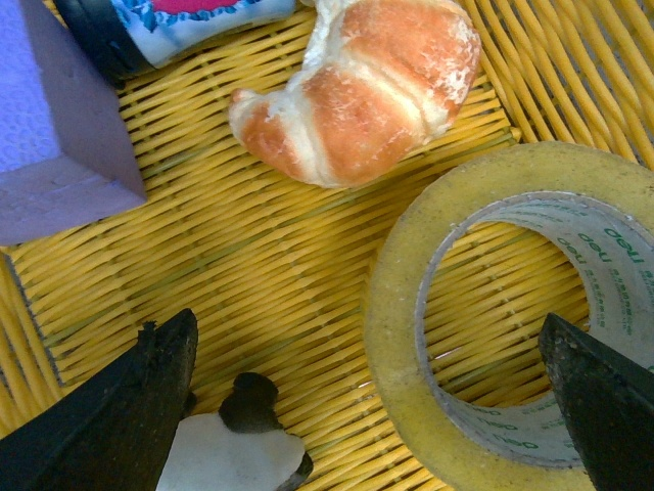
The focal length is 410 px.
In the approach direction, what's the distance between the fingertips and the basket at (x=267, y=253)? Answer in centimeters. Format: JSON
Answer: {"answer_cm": 6.7}
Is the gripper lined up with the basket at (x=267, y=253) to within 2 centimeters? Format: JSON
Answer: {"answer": false}
